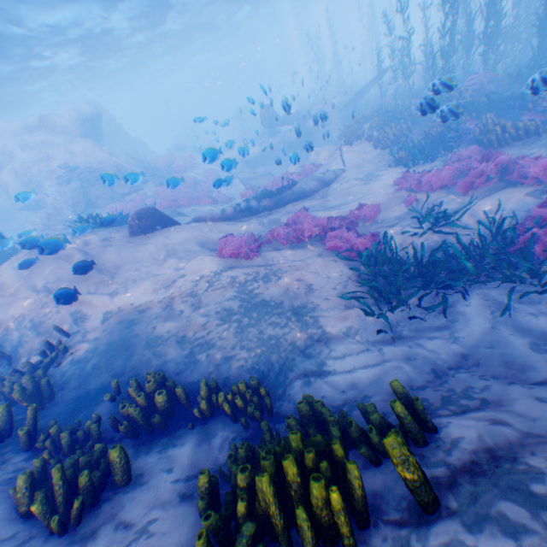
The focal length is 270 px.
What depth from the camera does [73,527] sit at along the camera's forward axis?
10.3 ft

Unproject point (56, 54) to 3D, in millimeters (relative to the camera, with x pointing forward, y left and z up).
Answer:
(23188, 18369, 18586)

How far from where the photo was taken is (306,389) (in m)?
5.04

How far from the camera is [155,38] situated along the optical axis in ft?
98.7

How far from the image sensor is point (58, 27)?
752 inches

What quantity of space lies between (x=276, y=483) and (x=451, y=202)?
9.03 m

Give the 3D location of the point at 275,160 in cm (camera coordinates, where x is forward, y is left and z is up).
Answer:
(1130, -9, 468)

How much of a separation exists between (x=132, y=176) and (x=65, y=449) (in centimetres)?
740

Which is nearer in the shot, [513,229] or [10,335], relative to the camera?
[513,229]

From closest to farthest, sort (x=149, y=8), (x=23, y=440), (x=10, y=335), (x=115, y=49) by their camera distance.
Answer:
(x=23, y=440), (x=10, y=335), (x=149, y=8), (x=115, y=49)

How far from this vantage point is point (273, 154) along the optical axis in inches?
1033

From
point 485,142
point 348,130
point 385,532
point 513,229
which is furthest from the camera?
point 348,130

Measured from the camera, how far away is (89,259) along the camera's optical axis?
9.21 m

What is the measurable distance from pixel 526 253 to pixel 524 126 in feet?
22.3

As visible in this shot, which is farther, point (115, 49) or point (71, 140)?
point (115, 49)

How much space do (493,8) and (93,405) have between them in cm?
2072

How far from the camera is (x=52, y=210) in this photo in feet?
58.7

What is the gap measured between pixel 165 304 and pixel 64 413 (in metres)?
3.13

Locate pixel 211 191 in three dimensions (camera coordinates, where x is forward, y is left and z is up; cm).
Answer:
(2067, 468, 617)

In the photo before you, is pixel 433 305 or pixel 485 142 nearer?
pixel 433 305

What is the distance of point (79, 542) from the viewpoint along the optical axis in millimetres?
2941

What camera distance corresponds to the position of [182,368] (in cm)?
594

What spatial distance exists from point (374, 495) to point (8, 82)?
38348 mm
